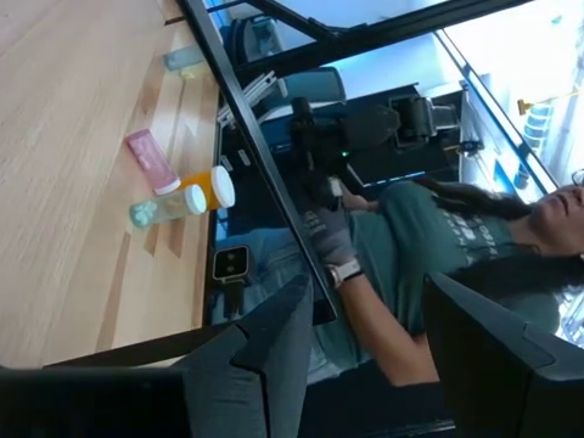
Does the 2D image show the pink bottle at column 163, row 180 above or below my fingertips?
Above.
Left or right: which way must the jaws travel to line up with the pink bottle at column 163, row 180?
Left.
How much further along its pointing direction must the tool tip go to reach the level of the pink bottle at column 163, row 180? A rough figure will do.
301 mm.
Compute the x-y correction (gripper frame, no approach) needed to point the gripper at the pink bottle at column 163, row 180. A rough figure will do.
185 mm to the left, then 43 mm down.
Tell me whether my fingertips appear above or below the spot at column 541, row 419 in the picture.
Above.
